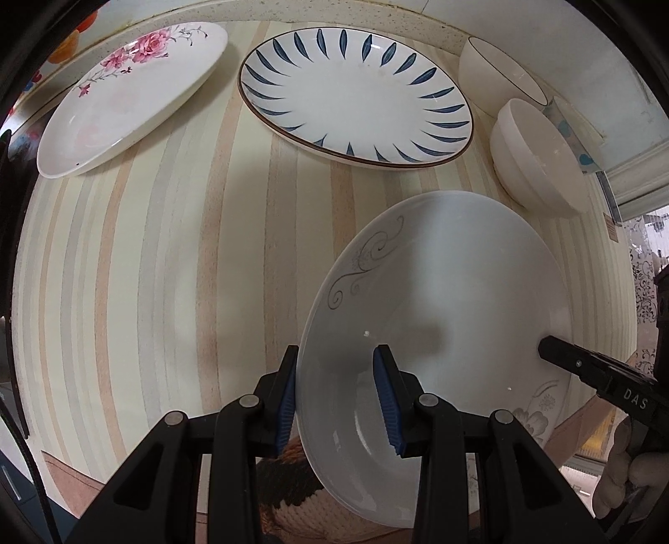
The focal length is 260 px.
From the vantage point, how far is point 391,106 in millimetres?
174

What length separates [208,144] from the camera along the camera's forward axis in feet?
0.479

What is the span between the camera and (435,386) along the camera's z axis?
0.472 ft

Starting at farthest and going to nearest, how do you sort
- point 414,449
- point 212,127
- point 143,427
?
point 212,127, point 143,427, point 414,449

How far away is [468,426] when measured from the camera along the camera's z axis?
0.063 meters

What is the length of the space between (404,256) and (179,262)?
0.430 ft

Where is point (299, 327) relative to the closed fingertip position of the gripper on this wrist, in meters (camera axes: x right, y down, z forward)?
(-0.021, -0.010, 0.011)

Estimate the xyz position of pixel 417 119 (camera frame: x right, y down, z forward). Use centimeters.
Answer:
(6.7, -13.7, 17.4)

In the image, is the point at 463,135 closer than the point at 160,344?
No

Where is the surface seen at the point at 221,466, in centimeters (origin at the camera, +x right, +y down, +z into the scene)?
(-2.8, 4.5, 4.6)

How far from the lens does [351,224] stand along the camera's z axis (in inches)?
6.13

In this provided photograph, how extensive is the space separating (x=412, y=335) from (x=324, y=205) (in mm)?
95

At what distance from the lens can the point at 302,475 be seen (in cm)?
12.7

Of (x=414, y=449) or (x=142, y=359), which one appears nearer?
(x=414, y=449)

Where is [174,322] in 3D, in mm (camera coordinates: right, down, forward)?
(-96, 23, 128)

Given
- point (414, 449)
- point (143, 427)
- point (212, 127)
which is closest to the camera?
point (414, 449)

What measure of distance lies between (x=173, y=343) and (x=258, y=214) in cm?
9.4

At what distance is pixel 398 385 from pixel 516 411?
0.434 ft

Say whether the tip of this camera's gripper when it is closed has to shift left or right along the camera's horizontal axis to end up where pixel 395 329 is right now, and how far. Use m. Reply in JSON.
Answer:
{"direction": "right", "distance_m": 0.033}

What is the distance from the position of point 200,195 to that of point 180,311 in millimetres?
73

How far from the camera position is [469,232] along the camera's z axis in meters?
0.142

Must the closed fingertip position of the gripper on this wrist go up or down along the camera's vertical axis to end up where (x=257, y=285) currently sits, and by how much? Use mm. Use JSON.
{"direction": "up", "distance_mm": 34}

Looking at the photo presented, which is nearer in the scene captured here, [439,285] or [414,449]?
[414,449]

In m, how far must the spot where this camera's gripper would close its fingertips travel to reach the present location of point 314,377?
0.029

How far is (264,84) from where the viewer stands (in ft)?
0.484

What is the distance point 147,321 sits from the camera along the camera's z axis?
12.4 cm

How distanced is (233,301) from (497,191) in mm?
231
